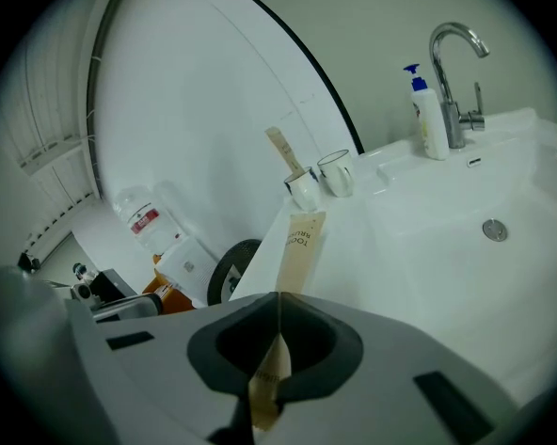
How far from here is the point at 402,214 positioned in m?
0.18

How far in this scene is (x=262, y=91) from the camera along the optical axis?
302 mm

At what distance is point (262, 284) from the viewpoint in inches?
8.15

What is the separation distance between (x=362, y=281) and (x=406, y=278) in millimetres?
51

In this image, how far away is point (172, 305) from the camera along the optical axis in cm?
87.7

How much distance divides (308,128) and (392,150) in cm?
22.6

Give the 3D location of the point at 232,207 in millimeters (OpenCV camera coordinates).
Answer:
(-197, -65, 596)

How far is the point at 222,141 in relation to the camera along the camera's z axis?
16.98 inches

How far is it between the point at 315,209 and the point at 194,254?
814mm

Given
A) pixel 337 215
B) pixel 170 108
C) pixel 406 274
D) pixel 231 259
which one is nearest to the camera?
pixel 406 274

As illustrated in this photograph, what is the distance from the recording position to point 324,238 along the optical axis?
0.24 metres

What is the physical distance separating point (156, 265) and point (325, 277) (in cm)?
98.3

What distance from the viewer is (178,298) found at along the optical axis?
0.91 metres

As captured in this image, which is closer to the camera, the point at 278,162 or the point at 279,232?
the point at 279,232

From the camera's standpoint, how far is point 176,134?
46.9cm

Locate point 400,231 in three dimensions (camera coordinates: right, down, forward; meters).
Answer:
(0.176, 0.014, 0.166)

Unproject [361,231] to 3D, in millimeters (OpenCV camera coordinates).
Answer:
(137, 16, 212)

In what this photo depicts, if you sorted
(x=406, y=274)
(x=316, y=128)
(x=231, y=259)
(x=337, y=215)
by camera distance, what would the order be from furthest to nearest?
1. (x=231, y=259)
2. (x=316, y=128)
3. (x=337, y=215)
4. (x=406, y=274)

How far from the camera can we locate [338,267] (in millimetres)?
179

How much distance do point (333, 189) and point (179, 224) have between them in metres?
0.94

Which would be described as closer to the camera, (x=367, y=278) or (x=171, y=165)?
(x=367, y=278)

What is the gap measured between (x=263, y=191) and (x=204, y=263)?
26.20 inches

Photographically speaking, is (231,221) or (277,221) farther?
(231,221)
